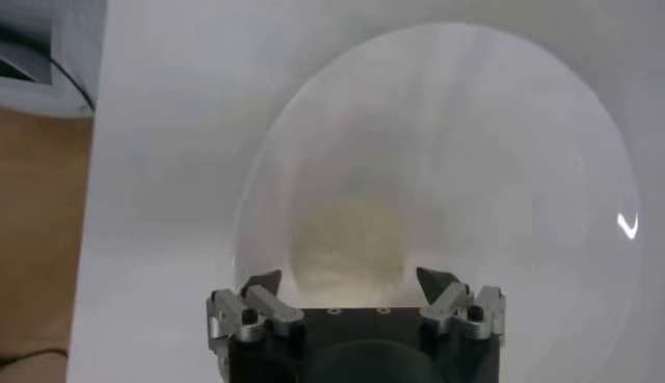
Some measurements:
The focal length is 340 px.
Input: Of point column 75, row 184 and the bun @ column 349, row 241, which lies nearer to the camera?
Output: bun @ column 349, row 241
Input: What is the true 3D distance from the bun @ column 349, row 241 to point column 323, row 60, in inches? Number only.
Output: 5.1
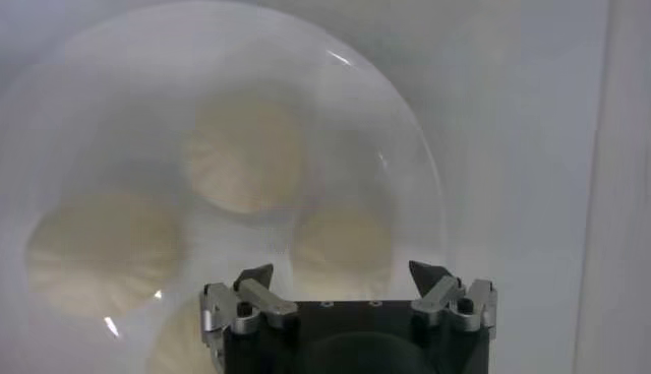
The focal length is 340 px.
Input: What is the true 3D distance from the baozi @ column 244, row 152 to point column 262, row 171, in inches? Number only.
Output: 0.7
